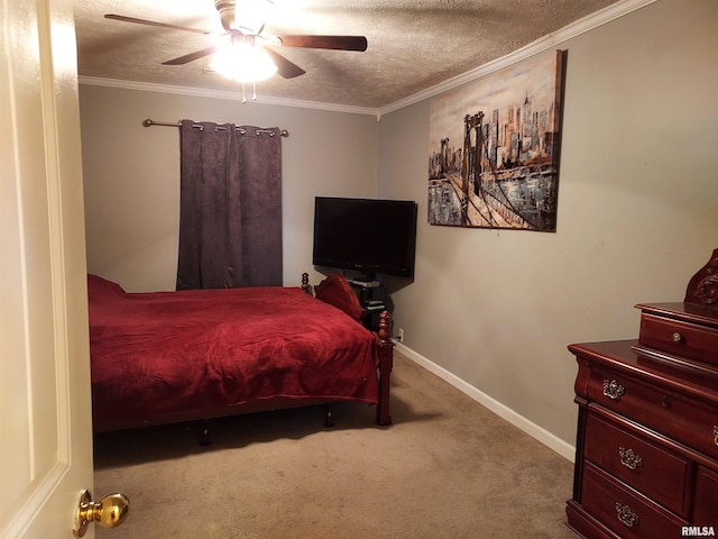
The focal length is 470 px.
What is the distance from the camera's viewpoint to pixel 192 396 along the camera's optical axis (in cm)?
261

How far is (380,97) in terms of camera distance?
445 centimetres

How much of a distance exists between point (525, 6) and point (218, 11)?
1576 mm

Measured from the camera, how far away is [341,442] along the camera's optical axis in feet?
9.52

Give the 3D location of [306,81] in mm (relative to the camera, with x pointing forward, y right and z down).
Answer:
(3943, -433, -1561)

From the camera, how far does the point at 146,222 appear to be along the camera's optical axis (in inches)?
170

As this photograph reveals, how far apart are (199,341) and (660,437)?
2.29 meters

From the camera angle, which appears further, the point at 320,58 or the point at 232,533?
the point at 320,58

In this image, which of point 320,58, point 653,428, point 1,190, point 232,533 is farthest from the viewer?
point 320,58

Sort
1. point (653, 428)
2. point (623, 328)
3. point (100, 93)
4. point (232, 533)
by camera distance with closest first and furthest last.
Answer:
point (653, 428) < point (232, 533) < point (623, 328) < point (100, 93)

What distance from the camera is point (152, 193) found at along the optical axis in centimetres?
431

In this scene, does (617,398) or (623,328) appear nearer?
(617,398)

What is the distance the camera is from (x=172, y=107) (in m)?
4.27

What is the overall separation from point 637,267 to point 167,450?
9.04ft

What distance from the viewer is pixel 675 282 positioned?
219cm

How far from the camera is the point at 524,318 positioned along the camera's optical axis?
312cm

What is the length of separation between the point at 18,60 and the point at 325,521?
2148 mm

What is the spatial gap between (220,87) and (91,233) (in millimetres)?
1712

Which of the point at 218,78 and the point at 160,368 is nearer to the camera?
the point at 160,368

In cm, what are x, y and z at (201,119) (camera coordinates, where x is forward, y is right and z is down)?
(437, -145, -138)

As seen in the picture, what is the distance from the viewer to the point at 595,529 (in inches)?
78.5

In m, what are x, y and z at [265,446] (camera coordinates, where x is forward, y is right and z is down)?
(2.84, -0.56, 1.06)

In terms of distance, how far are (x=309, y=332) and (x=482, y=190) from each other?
1.61 m
